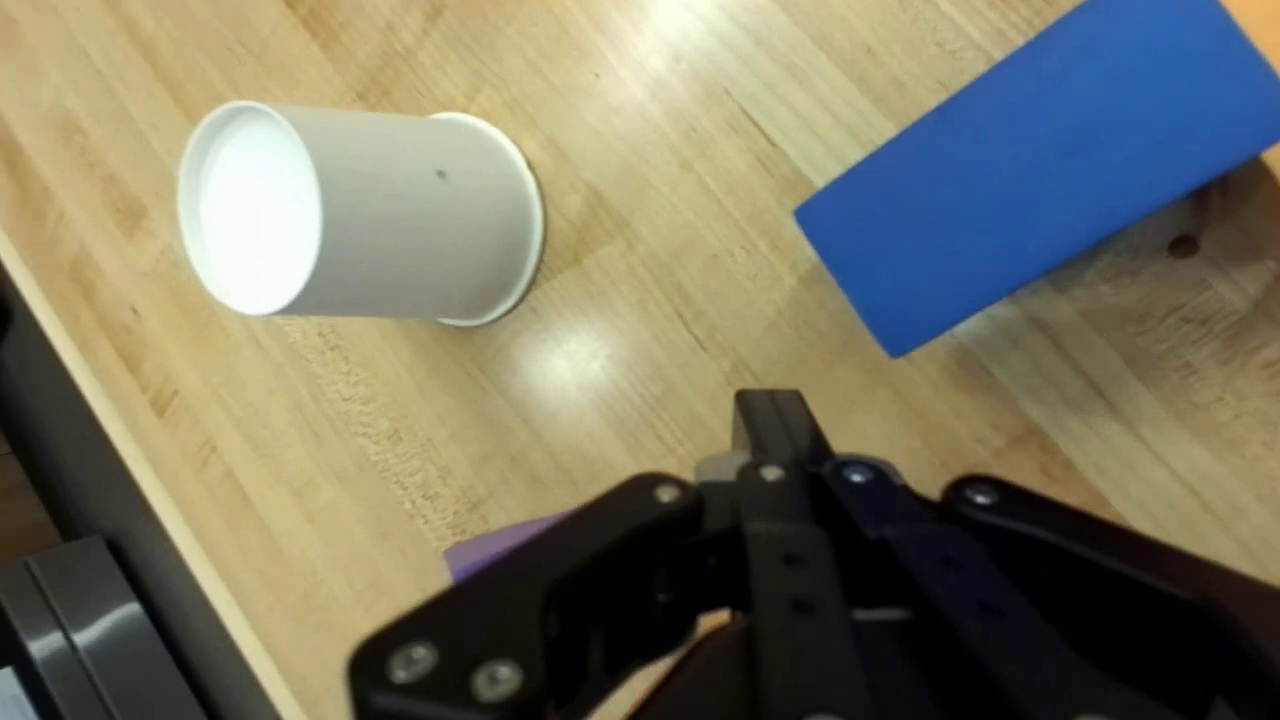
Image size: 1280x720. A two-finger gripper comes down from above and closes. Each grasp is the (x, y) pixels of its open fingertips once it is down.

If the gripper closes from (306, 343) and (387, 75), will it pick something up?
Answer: Yes

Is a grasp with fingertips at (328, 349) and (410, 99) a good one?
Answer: Yes

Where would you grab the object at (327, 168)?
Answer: [[340, 348], [349, 79]]

